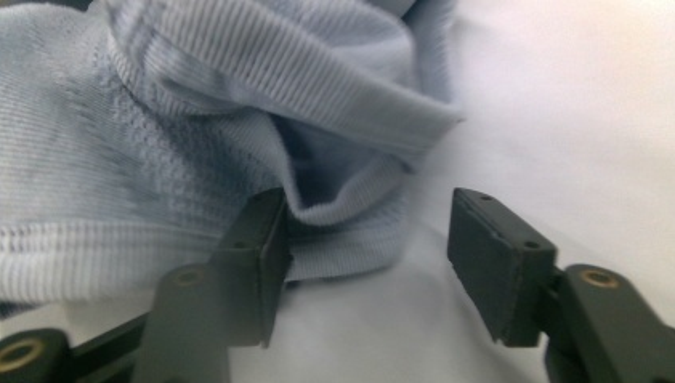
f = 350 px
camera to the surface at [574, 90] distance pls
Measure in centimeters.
14.2
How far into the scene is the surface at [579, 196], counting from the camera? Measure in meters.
0.117
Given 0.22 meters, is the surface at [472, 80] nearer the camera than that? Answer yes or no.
Yes
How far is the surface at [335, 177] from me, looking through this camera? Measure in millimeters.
108
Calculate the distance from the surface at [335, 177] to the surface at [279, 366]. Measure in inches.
2.4
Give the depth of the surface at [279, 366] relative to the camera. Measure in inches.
4.2
